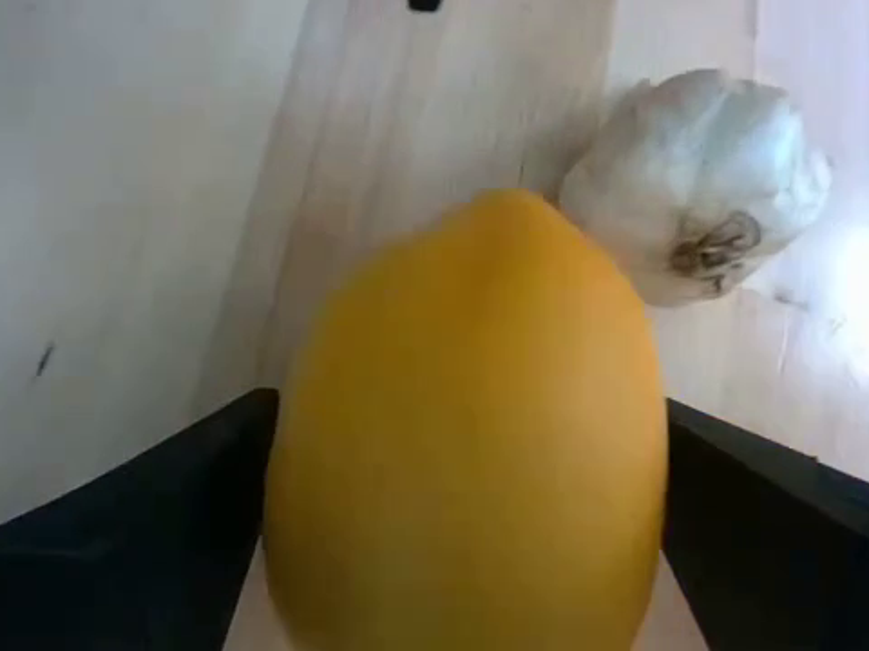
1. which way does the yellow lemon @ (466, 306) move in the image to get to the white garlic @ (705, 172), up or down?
up
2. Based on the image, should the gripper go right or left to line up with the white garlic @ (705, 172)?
right
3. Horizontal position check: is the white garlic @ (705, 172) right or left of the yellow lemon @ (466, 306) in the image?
right
